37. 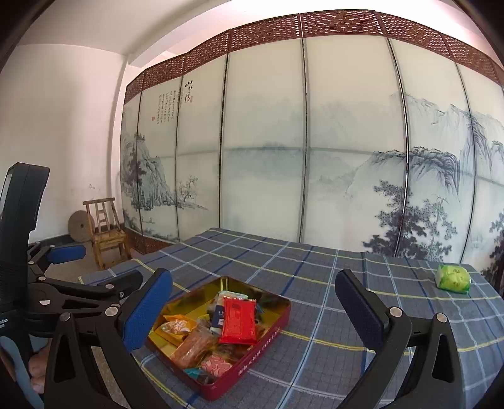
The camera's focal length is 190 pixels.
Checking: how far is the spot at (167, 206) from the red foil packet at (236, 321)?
~4.6 feet

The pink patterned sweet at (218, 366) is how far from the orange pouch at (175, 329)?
~0.3 feet

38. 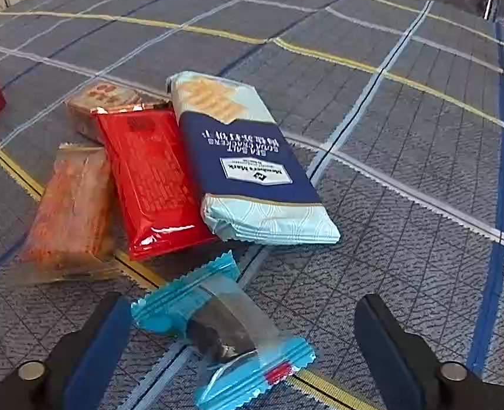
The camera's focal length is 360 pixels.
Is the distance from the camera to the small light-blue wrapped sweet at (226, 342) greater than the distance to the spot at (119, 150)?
no

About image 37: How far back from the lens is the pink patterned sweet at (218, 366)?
~0.7 feet

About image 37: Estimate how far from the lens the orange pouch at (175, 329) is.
~0.9 feet

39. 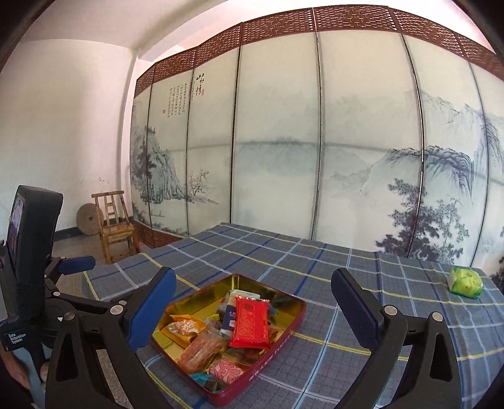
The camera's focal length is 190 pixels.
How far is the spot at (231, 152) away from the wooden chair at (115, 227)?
~5.0 feet

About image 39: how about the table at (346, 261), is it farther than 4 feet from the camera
no

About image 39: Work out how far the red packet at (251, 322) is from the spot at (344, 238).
~2.4 feet

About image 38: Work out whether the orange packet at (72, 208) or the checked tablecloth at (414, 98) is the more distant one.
the checked tablecloth

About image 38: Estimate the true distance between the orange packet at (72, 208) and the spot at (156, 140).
~0.2 feet

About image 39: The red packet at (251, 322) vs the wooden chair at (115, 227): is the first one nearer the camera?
yes

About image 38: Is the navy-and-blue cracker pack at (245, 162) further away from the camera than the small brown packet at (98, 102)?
no

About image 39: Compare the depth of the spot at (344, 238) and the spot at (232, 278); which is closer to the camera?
the spot at (232, 278)

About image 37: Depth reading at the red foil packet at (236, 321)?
~0.9 feet

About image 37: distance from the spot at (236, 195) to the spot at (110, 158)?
~8.5 feet

